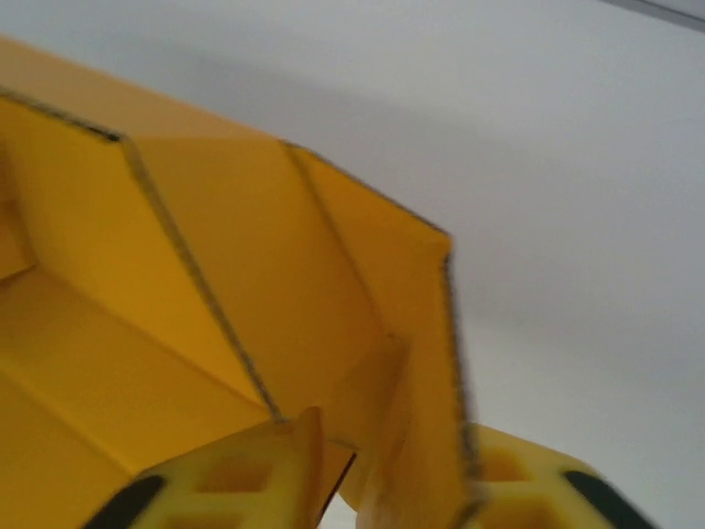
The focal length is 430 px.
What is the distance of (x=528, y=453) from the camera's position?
2.74 inches

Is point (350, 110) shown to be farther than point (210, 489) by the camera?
Yes

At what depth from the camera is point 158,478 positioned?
0.064 metres

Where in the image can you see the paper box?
[430,365]

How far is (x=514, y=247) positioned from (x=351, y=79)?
0.190 metres

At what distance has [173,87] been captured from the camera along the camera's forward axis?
1.077ft

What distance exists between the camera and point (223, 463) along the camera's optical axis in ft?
0.233

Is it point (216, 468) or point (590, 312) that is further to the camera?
point (590, 312)

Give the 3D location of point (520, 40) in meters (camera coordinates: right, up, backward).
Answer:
(0.155, 0.208, -0.398)

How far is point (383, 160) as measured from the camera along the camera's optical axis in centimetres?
34.0

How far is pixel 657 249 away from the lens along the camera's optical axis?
0.358 m

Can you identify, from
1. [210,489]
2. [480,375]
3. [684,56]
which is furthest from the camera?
[684,56]

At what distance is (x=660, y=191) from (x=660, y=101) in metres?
0.097

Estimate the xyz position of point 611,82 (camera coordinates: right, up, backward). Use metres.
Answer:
(0.243, 0.171, -0.403)

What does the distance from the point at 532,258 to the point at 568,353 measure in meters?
0.076

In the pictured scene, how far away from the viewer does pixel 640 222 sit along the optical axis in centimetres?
36.3

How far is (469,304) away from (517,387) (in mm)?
67

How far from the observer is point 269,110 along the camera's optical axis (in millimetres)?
336
